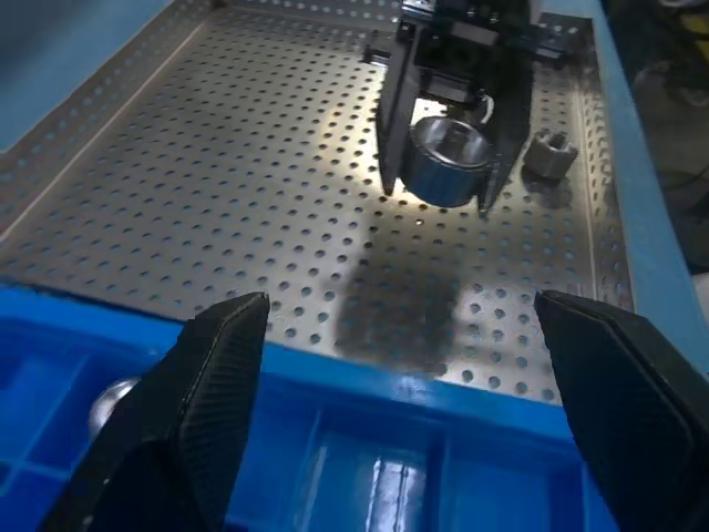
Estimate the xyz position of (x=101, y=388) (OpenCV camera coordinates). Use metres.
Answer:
(-0.121, 0.058, 0.207)

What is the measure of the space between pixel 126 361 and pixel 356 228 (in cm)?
16.3

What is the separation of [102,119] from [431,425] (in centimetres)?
35.6

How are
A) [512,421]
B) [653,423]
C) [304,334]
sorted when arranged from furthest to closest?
[304,334] → [512,421] → [653,423]

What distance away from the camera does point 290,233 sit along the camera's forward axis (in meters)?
0.300

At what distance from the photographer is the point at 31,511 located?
180mm

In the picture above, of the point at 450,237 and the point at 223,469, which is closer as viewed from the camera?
the point at 223,469

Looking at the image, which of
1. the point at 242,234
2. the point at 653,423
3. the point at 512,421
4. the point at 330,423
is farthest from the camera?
the point at 242,234

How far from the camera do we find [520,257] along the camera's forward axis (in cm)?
28.9

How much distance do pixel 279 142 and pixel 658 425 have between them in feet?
1.087

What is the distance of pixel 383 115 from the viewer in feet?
0.623

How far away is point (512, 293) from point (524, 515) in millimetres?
129

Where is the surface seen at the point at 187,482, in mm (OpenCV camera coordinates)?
(-24, 31, 62)

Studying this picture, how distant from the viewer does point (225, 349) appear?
76 millimetres

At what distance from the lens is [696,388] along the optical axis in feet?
0.204

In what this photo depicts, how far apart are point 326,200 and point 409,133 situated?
140 millimetres

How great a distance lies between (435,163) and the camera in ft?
0.577

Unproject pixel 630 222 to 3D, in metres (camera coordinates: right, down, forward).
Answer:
(0.196, -0.033, 0.305)

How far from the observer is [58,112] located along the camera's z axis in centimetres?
32.9

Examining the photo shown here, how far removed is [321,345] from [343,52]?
0.314m

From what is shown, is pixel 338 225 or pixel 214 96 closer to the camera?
pixel 338 225

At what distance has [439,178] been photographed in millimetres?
181

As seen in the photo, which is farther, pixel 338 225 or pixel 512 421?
pixel 338 225
